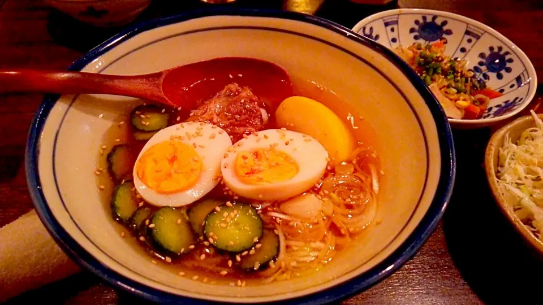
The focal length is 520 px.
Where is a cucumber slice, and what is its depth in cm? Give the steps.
Pixel: (233, 227)
Endpoints: (203, 229), (262, 225)
Apparent span = sqrt((262 - 203)^2 + (229 - 225)^2) = 59 px
Physical span ≈ 2.8 cm
Distance = focal length * physical span / apparent span = 520 * 2.8 / 59 = 24.7 cm
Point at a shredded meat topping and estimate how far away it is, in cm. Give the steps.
Pixel: (233, 111)
Endpoints: (193, 110), (267, 114)
Apparent span = sqrt((267 - 193)^2 + (114 - 110)^2) = 74 px
Physical span ≈ 4.3 cm
Distance = focal length * physical span / apparent span = 520 * 4.3 / 74 = 30.2 cm
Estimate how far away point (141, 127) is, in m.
0.283
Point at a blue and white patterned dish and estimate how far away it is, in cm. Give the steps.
Pixel: (462, 46)
Endpoints: (381, 12), (534, 91)
Apparent span = sqrt((534 - 381)^2 + (91 - 12)^2) = 172 px
Physical span ≈ 12.3 cm
Distance = focal length * physical span / apparent span = 520 * 12.3 / 172 = 37.2 cm
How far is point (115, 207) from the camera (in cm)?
25.1
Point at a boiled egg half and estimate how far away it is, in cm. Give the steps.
Pixel: (274, 164)
Endpoints: (222, 172), (327, 157)
Apparent span = sqrt((327 - 222)^2 + (172 - 157)^2) = 106 px
Physical span ≈ 5.5 cm
Distance = focal length * physical span / apparent span = 520 * 5.5 / 106 = 27.0 cm
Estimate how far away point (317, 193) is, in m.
0.274
